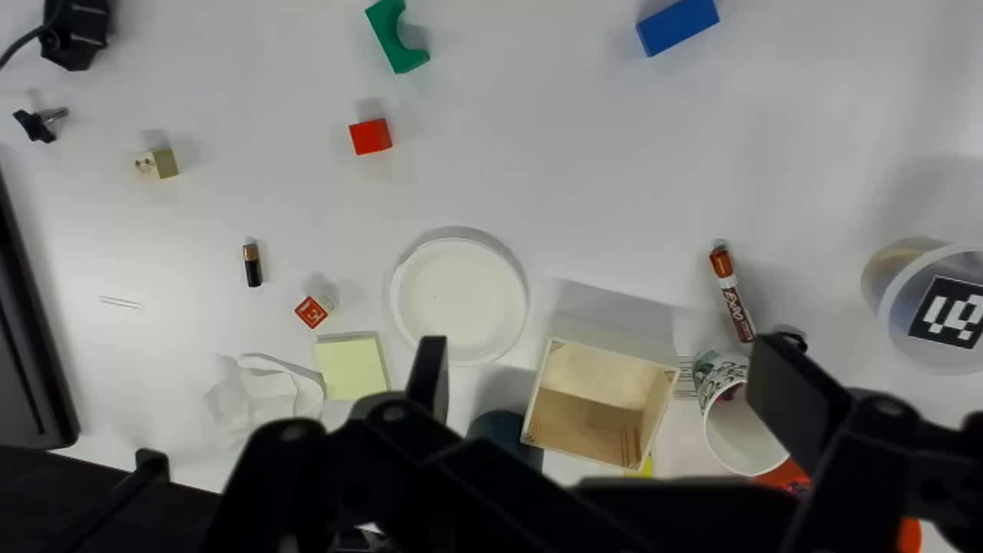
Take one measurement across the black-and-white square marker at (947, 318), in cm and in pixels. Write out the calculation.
Real size ≈ 5.5 cm
Edges: (942, 343), (957, 281)
Size in the image = √((957 − 942)² + (343 − 281)²) = 64 px
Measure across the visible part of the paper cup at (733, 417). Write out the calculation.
Real size ≈ 12.3 cm
Edges: (706, 352), (758, 474)
Size in the image = √((758 − 706)² + (474 − 352)²) = 133 px
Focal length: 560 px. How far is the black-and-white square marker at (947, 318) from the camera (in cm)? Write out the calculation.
Depth = focal length × real size ÷ size in the image = 560 × 5.5 ÷ 64 = 48.1 cm
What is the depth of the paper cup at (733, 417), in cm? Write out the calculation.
Depth = focal length × real size ÷ size in the image = 560 × 12.3 ÷ 133 = 51.8 cm
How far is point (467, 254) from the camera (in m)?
0.60
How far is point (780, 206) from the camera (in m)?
0.54
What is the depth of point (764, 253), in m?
0.56
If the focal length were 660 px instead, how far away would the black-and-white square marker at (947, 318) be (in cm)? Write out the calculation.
Depth = focal length × real size ÷ size in the image = 660 × 5.5 ÷ 64 = 56.7 cm
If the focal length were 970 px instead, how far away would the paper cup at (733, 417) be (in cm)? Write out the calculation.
Depth = focal length × real size ÷ size in the image = 970 × 12.3 ÷ 133 = 89.7 cm
